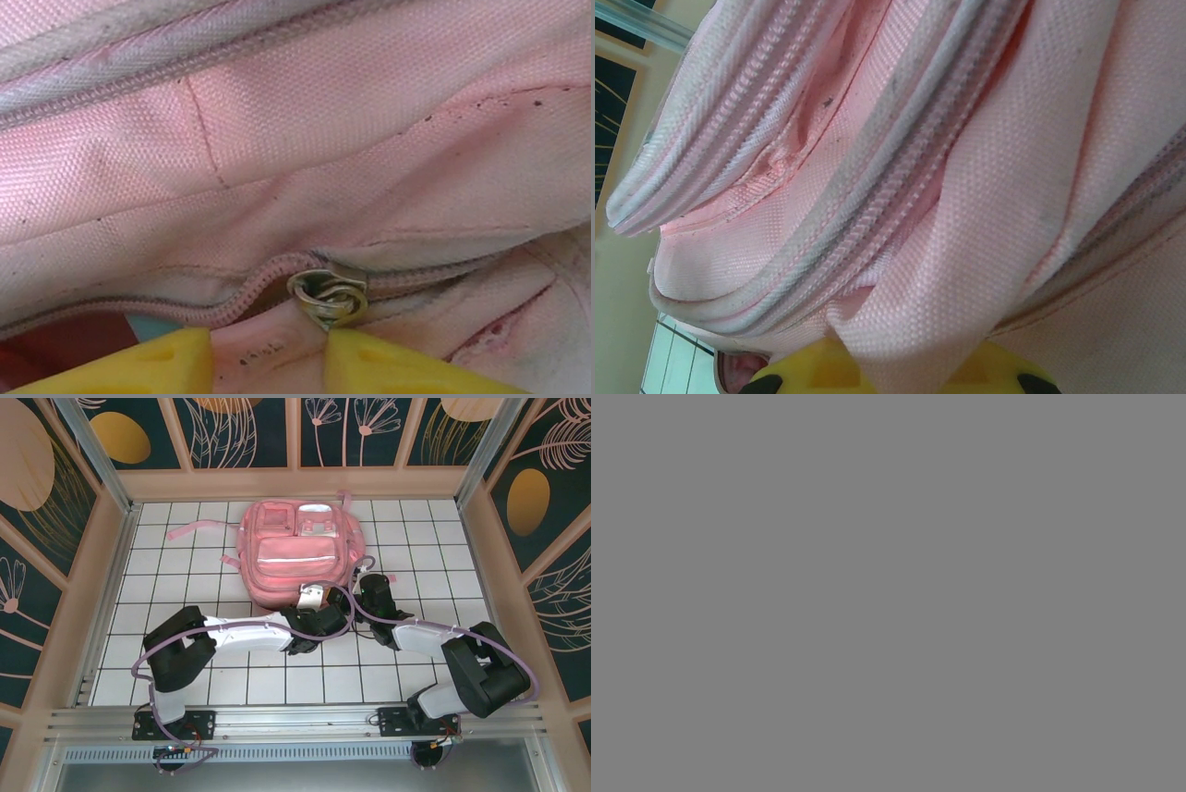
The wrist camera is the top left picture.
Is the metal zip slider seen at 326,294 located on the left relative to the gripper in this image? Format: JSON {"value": false}
